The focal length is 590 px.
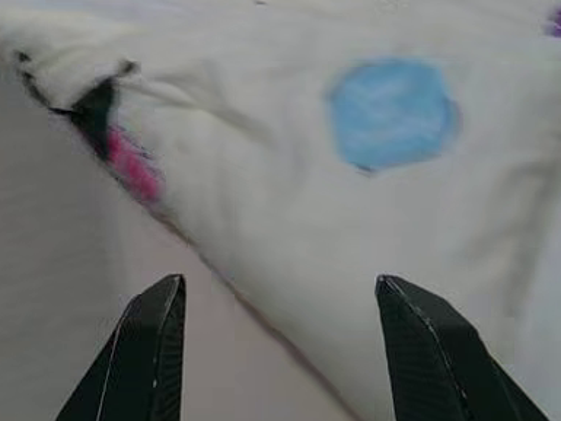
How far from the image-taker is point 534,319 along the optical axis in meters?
0.300

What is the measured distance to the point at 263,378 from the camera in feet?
1.308

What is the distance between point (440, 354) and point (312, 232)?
10.40 inches

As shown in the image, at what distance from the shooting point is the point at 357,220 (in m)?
0.345

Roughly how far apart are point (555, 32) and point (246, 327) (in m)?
0.364

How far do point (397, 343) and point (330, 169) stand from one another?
27.0cm

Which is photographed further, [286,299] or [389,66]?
[389,66]

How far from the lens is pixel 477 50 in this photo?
412 millimetres

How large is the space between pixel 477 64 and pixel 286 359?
0.229 m

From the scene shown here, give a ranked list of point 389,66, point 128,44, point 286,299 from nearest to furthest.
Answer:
point 286,299, point 389,66, point 128,44

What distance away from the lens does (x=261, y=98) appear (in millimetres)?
414

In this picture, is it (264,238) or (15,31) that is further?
(15,31)

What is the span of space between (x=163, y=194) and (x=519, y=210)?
246 millimetres

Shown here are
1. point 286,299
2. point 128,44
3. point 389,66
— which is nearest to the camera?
point 286,299

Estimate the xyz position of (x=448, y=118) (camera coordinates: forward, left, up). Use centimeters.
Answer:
(37.5, -10.1, 5.5)

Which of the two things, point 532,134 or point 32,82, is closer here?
point 532,134

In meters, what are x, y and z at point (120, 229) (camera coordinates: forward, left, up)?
(0.503, 0.136, -0.017)

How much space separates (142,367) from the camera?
0.262ft

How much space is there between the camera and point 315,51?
434 millimetres

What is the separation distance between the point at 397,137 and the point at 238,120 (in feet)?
0.357

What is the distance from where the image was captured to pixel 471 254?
0.322 m

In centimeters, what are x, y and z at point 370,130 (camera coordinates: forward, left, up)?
(38.1, -5.6, 4.9)

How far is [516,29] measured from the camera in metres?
0.544
